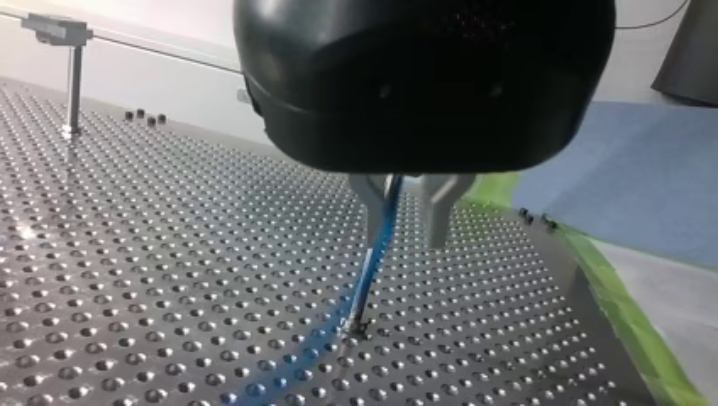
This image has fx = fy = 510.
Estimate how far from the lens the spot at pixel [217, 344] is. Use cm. That's 27.8 cm.
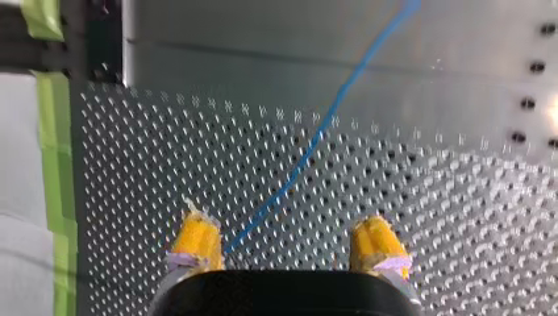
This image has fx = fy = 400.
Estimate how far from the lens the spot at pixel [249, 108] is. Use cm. That's 42.8 cm.
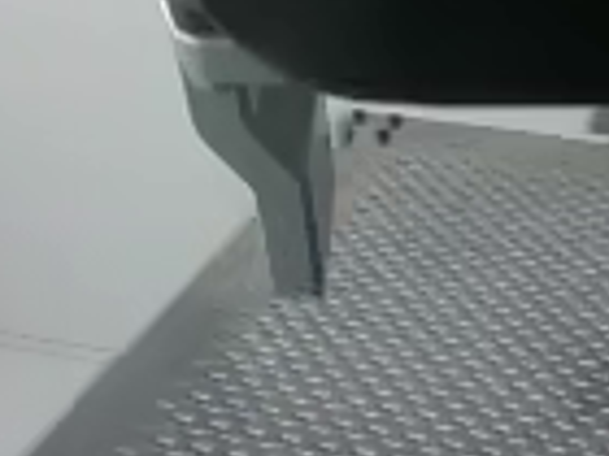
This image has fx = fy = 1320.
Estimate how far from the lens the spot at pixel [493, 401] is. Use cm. That's 69.9 cm.
